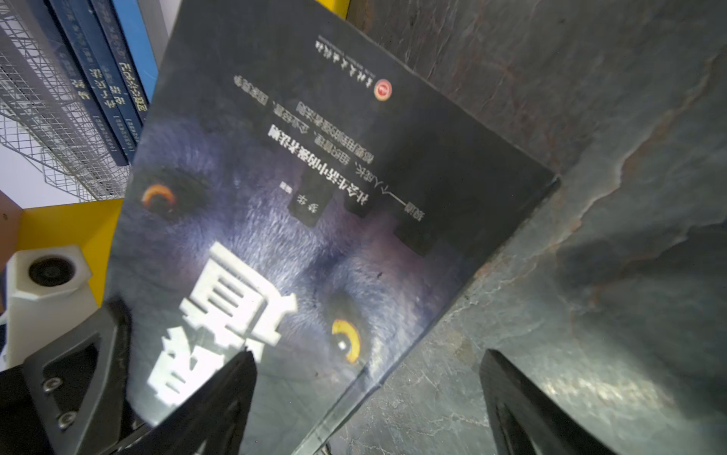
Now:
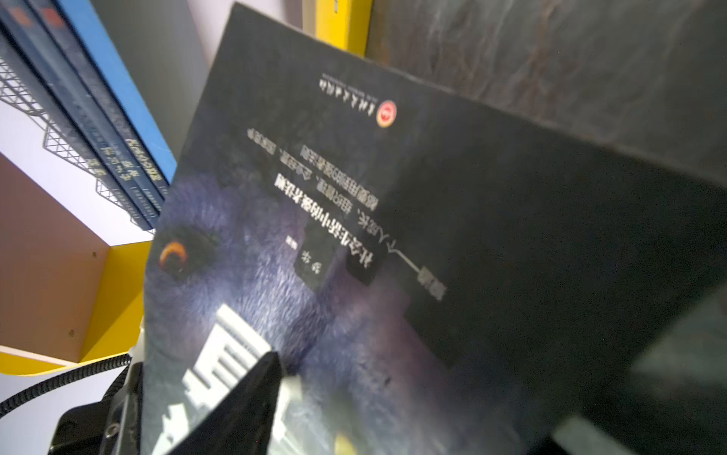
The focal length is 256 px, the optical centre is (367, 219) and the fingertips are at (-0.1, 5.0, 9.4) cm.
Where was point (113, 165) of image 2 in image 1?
[99, 89]
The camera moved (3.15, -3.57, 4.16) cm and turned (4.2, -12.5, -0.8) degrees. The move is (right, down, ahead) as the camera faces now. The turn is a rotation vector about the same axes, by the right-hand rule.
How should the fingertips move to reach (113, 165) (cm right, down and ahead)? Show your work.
Same point in image 1: (99, 89)
Lens distortion: small
Corrected for the turn = (99, 89) rotated by (-4.2, 12.5, 0.8) degrees = (202, 128)
Parallax in x = 202 - 113 = 89 px
Pixels from centre = 202 - 367 = -165 px
Depth = (focal length * move right - pixels from centre * move ahead) / parallax = (256 * 3.15 - (-165) * 4.16) / 89 = (806.4 - (-686.4)) / 89 = 1492.8 / 89 = 16.8 cm
Right of the camera ~ -16.7 cm
Down from the camera ~ -3.3 cm
From the fingertips = (right, down, depth) - fingertips = (-16.7, -3.3, 16.8) - (-0.1, 5.0, 9.4) = (-16.6, -8.3, 7.4) cm
If I closed now, would that point be between the fingertips? no
